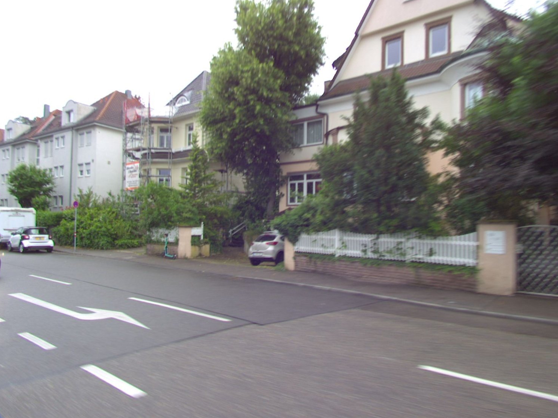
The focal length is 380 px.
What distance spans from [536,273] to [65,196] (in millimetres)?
37024

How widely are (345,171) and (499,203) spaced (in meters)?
5.08

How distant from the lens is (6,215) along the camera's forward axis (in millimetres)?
23897

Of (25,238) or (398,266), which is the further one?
(25,238)

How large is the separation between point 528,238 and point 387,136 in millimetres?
4387

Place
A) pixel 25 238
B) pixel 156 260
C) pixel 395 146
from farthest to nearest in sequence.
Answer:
pixel 25 238 > pixel 156 260 > pixel 395 146

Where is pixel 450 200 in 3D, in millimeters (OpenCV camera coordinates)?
(5891, -273, 13094)

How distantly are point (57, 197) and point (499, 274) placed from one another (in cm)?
3805

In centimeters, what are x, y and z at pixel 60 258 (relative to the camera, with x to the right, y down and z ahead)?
(-1163, 253, 1965)

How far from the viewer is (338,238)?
12759 millimetres

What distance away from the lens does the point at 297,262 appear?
1409 centimetres

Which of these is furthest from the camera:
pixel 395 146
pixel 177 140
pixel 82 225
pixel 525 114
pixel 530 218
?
pixel 177 140

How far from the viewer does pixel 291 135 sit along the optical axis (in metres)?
23.7

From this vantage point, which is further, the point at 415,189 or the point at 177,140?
the point at 177,140

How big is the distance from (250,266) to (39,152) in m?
36.1

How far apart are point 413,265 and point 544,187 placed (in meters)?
3.88

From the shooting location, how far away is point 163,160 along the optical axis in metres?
28.2

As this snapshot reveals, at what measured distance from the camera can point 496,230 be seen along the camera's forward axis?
30.5ft

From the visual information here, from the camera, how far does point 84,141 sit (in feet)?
113

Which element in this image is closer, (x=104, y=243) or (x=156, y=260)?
(x=156, y=260)

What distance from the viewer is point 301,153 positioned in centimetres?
2277

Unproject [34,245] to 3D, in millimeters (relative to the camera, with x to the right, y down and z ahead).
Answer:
(-14292, 2080, 21576)

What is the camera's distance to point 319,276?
42.8 feet
